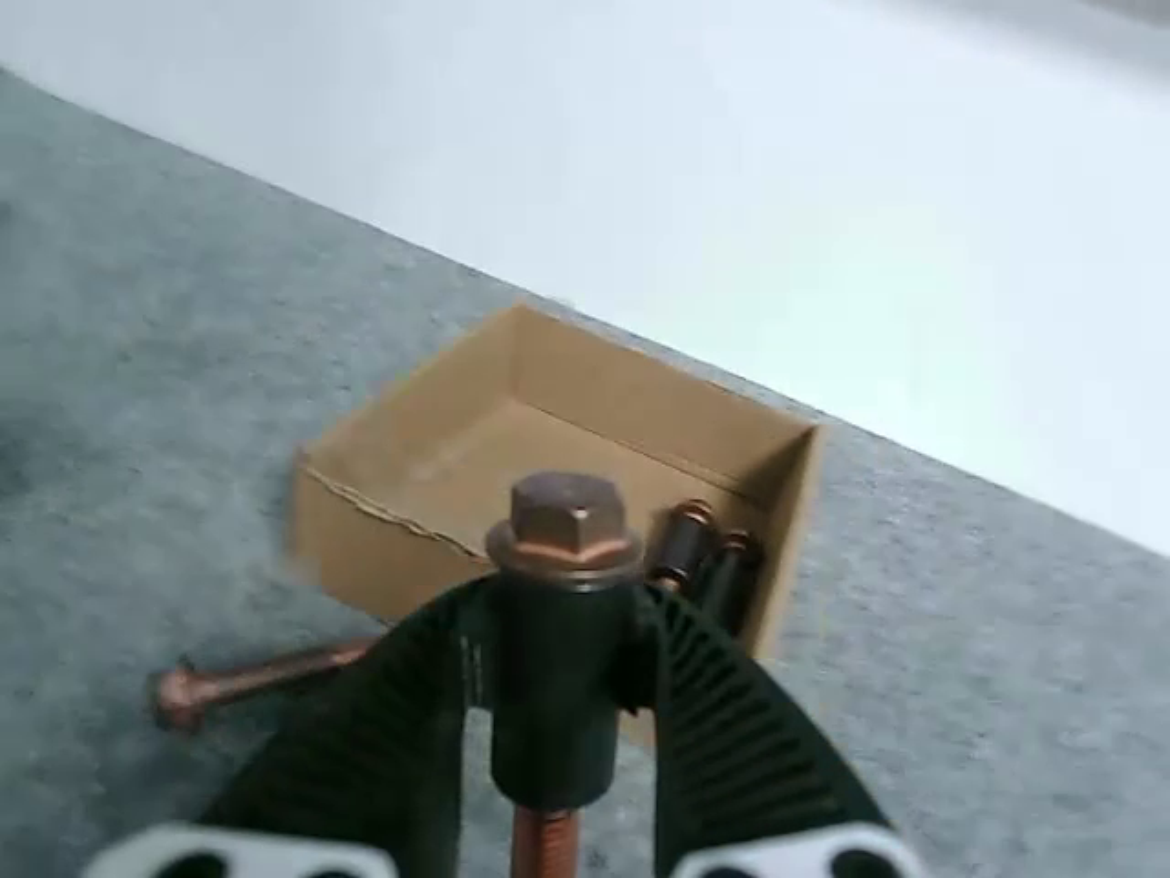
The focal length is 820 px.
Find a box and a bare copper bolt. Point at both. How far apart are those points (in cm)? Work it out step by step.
Box: at (399, 492), depth: about 31.6 cm
Bare copper bolt: at (545, 836), depth: about 12.5 cm
Offset in the image plane: about 8.1 cm
Depth offset = 31.6 - 12.5 = 19.1 cm
Distance = sqrt(offset in the image plane^2 + depth offset^2) = sqrt(8.1^2 + 19.1^2) = 20.7 cm
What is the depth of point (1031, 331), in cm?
41.3
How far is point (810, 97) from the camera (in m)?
0.401
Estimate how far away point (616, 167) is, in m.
0.452
